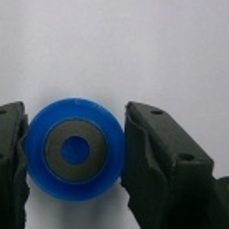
What's the z-distance of pixel (58, 117) from the camera in centimetres?

9.4 cm

What is the distance between the camera and the small blue wheel at (77, 158) in centimetres?

9.4 cm

Need to know if pixel (151, 113) is further from the camera than pixel (55, 19). Reply YES or NO.

NO

Now determine: pixel (107, 133) or pixel (12, 13), which is farther from the camera?

Pixel (12, 13)

Tell me the distance from the camera to pixel (92, 105). Use centimetres.

9.6 cm

What's the camera's distance to pixel (148, 216) in centimetres?

8.6 cm

